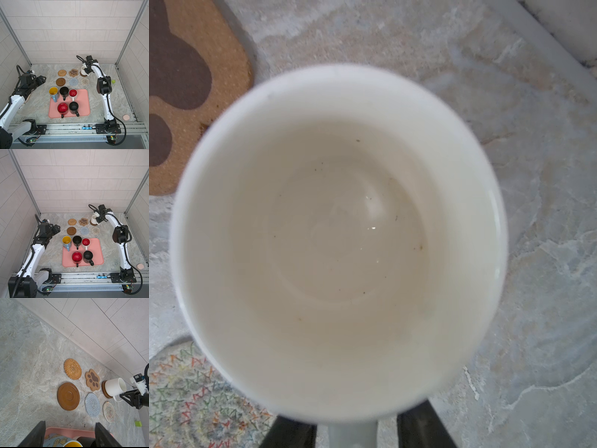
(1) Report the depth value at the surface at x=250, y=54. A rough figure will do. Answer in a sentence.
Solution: The camera sees the surface at x=250, y=54 at a depth of 6 inches.
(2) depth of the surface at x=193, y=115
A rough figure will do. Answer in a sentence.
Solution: Judging by eye, the surface at x=193, y=115 is 5 inches from the camera.
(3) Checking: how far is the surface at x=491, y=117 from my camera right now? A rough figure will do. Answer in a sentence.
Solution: The estimated depth of the surface at x=491, y=117 from the camera is 7 inches.
